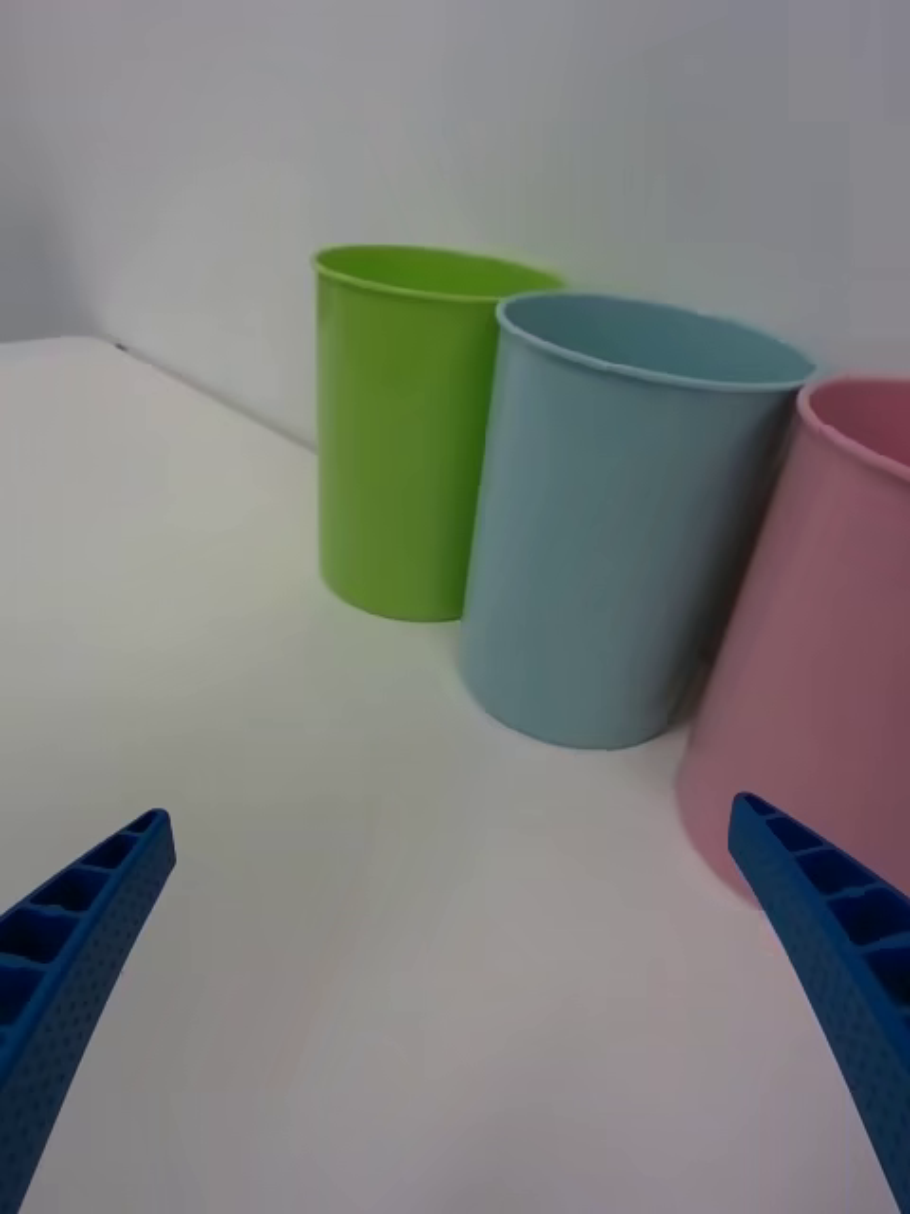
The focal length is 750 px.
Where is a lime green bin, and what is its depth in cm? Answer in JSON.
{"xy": [410, 425], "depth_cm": 44.5}
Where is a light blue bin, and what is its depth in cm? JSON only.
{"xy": [617, 532], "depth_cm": 35.6}
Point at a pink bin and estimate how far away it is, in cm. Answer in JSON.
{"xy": [814, 643], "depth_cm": 29.8}
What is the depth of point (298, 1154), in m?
0.26
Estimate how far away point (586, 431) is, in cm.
33.4
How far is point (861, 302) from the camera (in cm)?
39.7
